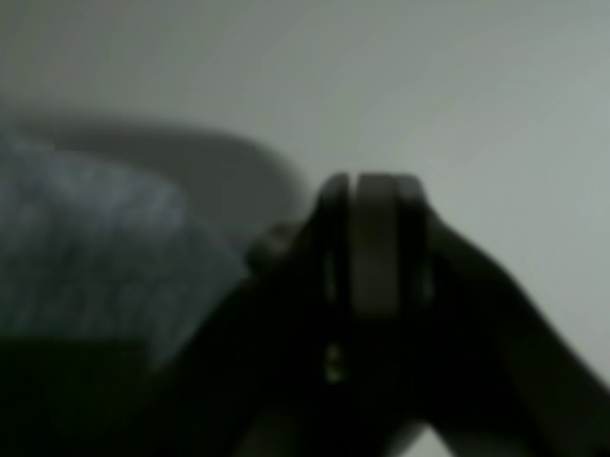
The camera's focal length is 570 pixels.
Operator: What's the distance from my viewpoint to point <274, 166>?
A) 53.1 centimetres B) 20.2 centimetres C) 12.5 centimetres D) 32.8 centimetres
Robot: C) 12.5 centimetres
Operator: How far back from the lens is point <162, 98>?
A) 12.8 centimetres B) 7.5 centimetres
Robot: A) 12.8 centimetres
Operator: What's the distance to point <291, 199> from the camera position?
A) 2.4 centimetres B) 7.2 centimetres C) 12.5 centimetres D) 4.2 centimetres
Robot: C) 12.5 centimetres
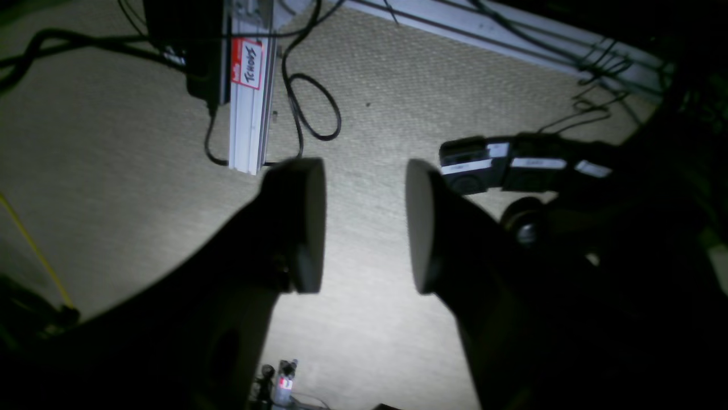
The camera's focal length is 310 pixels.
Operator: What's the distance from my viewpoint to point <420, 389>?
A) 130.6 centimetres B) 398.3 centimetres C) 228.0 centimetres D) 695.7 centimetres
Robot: A) 130.6 centimetres
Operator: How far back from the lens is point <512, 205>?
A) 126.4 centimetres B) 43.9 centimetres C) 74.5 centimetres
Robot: C) 74.5 centimetres
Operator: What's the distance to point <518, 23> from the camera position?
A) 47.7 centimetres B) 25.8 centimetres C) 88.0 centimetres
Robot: A) 47.7 centimetres
